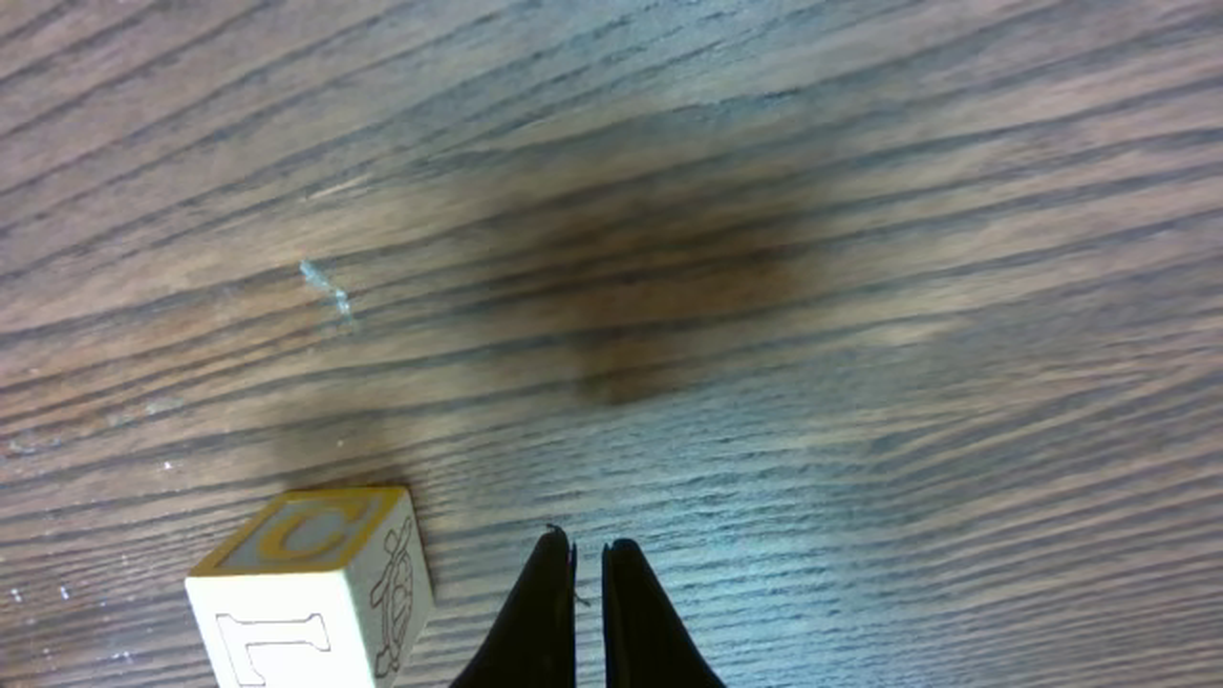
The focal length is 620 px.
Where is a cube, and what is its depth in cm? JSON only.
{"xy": [308, 591], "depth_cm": 10.5}
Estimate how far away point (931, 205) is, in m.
0.107
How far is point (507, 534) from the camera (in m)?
0.133
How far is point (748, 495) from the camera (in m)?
0.125
